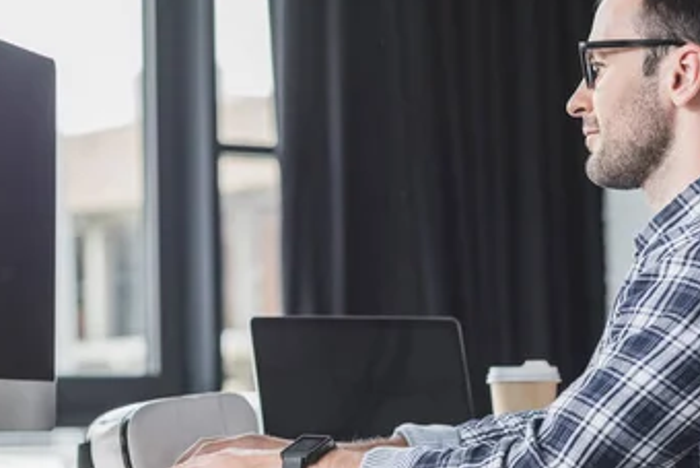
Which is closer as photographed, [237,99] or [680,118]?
[680,118]

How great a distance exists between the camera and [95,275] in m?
3.53

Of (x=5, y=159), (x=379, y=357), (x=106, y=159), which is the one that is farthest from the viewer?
(x=106, y=159)

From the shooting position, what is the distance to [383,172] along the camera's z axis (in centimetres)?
357

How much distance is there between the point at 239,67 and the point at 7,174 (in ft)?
4.99

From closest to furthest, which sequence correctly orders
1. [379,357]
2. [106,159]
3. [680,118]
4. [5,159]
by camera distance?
[680,118] < [5,159] < [379,357] < [106,159]

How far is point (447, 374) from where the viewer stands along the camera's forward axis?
2853 millimetres

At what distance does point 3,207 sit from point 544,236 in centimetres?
182

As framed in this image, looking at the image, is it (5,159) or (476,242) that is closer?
(5,159)

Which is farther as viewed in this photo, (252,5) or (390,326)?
(252,5)

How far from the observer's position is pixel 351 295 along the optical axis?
3.48 metres

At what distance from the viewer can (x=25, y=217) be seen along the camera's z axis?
2.18 metres

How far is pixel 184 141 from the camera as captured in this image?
11.7 feet

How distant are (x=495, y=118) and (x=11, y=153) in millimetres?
1729

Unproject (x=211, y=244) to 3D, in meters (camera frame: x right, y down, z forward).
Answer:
(-0.27, 0.02, 3.48)

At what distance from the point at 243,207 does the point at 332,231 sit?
219 mm

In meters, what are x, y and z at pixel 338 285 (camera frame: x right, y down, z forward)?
(-0.02, 0.10, 3.46)

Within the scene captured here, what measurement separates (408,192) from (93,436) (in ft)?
5.36

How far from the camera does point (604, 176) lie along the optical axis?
1865 mm

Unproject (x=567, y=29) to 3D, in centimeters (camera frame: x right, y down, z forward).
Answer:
(47, -44, 386)

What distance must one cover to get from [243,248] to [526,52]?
0.75m

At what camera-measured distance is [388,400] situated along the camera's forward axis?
278 cm

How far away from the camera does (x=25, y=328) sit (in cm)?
217
